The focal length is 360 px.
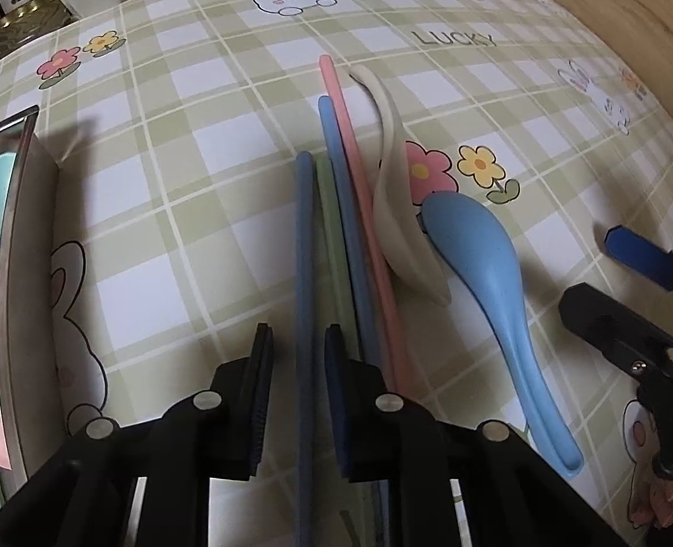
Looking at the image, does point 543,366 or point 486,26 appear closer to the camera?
point 543,366

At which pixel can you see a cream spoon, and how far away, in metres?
[400,207], 0.147 metres

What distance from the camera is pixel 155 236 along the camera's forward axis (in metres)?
0.139

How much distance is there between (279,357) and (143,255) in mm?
72

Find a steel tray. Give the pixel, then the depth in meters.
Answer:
[34, 219], 0.112 meters

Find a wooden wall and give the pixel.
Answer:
(645, 6)

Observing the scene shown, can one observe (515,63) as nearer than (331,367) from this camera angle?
No

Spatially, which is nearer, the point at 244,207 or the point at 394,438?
the point at 394,438

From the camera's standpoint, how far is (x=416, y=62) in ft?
0.691

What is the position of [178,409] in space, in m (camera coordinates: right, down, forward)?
(-0.036, 0.032, 0.072)

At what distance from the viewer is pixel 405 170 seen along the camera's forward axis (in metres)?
0.159

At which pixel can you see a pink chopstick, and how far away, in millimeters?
(357, 161), 166 millimeters

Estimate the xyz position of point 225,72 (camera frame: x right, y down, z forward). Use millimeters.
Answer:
(-65, -121, 183)

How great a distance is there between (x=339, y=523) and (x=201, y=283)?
109mm

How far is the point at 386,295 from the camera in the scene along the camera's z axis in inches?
5.59

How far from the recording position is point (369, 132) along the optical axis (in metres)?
0.177

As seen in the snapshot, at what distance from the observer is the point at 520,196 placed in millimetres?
177

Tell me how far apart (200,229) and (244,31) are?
0.537 feet

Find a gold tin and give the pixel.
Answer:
(6, 40)

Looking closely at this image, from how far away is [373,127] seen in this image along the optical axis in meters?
0.179

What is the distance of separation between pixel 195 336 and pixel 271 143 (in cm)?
10.0

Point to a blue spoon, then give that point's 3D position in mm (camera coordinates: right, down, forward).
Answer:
[490,276], at (65, 2, 140)

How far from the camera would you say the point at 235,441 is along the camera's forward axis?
7.0cm
